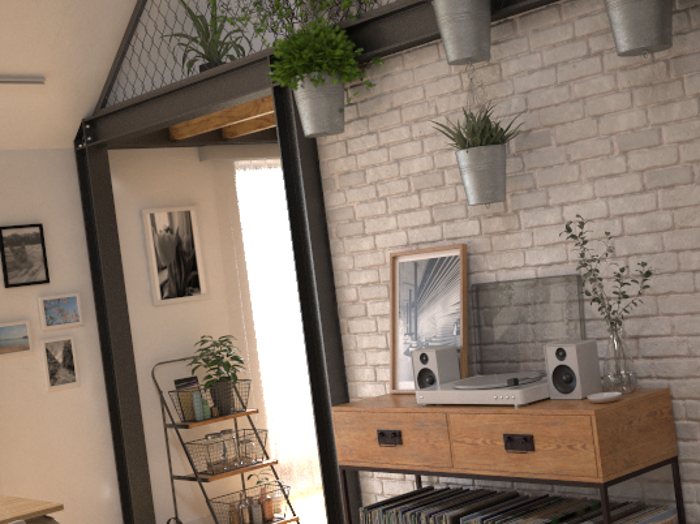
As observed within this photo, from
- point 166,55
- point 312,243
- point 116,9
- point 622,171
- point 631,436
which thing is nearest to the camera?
point 631,436

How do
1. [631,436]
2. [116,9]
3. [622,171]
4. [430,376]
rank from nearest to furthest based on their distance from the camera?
1. [631,436]
2. [622,171]
3. [430,376]
4. [116,9]

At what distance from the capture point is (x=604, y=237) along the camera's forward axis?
13.4ft

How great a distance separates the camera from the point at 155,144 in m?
6.77

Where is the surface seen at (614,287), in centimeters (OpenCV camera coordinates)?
(93, 9, 407)

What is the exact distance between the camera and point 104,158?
653cm

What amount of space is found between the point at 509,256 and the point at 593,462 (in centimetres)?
102

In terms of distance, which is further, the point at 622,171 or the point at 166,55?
the point at 166,55

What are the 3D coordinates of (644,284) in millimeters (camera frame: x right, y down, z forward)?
(1013, 79, 3981)

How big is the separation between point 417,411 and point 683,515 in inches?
38.7

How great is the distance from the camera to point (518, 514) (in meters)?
4.07

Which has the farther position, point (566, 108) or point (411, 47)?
point (411, 47)

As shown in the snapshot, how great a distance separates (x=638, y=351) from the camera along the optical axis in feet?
13.2

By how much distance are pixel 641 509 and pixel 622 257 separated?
2.86ft

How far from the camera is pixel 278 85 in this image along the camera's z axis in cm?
519

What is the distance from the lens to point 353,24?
4779mm

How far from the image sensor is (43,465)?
6.30 meters

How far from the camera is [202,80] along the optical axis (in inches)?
221

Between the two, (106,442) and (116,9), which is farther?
(106,442)

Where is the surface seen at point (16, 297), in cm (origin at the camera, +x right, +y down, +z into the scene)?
(-182, 20, 629)

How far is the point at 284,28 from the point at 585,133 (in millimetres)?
1437

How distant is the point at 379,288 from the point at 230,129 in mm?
2499

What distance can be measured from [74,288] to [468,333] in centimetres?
280
